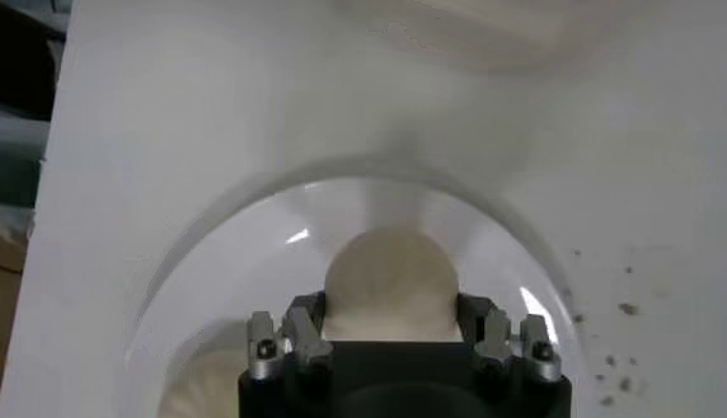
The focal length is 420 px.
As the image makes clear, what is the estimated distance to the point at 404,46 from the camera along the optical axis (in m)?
0.327

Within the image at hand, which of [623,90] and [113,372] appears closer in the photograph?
[113,372]

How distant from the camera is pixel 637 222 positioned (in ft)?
1.077

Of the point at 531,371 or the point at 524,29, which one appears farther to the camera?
the point at 524,29

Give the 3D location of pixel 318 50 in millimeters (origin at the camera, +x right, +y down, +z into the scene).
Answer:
(-35, -124, 323)

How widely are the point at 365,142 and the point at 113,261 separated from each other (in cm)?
20.2

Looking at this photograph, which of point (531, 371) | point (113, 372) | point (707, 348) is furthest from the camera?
point (707, 348)

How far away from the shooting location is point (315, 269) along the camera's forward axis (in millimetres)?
302

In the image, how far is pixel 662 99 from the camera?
1.112ft

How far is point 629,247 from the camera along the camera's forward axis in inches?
12.85

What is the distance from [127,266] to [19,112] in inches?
26.23

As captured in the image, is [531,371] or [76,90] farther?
[76,90]

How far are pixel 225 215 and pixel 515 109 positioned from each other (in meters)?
0.240

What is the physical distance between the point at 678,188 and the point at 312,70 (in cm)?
31.1

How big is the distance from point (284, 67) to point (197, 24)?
0.244 feet

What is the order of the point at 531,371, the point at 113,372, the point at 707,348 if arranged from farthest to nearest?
the point at 707,348, the point at 113,372, the point at 531,371

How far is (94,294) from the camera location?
0.298 metres

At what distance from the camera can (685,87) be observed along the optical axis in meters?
0.341

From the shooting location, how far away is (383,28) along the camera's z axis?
32.8 cm

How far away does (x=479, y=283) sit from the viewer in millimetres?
305

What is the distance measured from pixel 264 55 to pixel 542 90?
0.730 ft

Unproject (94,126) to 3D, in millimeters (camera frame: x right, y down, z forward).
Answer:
(-199, -61, 308)

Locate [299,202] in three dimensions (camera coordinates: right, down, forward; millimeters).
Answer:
(-45, -4, 292)
